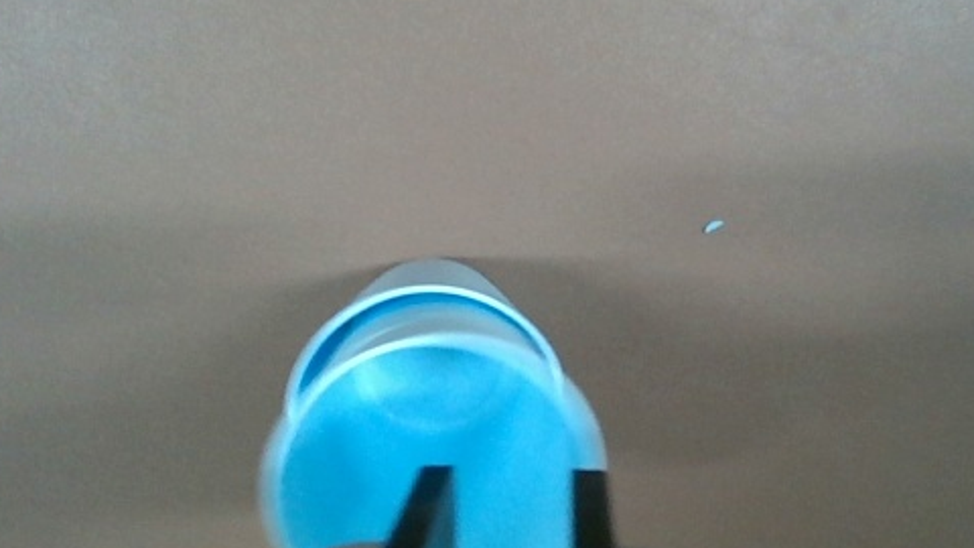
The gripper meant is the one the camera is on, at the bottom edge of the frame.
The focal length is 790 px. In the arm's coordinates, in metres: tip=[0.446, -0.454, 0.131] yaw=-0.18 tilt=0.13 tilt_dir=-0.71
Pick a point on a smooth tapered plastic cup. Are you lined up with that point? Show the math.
Smooth tapered plastic cup: pixel (429, 370)
Where the gripper would land: (502, 454)
Error right in the image ≈ -0.023 m
Error up in the image ≈ 0.004 m
Image right, in the arm's axes = (cos(yaw), sin(yaw)) = (cos(-0.18), sin(-0.18)) = (0.984, -0.179)
Image up, in the arm's axes = (-sin(yaw), cos(yaw)) = (0.179, 0.984)
Move = error right · image right + error up · image up = -0.023 · (0.984, -0.179) + 0.004 · (0.179, 0.984) = (-0.022, 0.008) m
Target = tip + move = (0.446, -0.454) + (-0.022, 0.008) = (0.424, -0.446) m
Length of the move = √((-0.022)² + 0.008²) = 0.023 m
Lined up (within 0.02 m)? 0.023 ≥ 0.02, so no
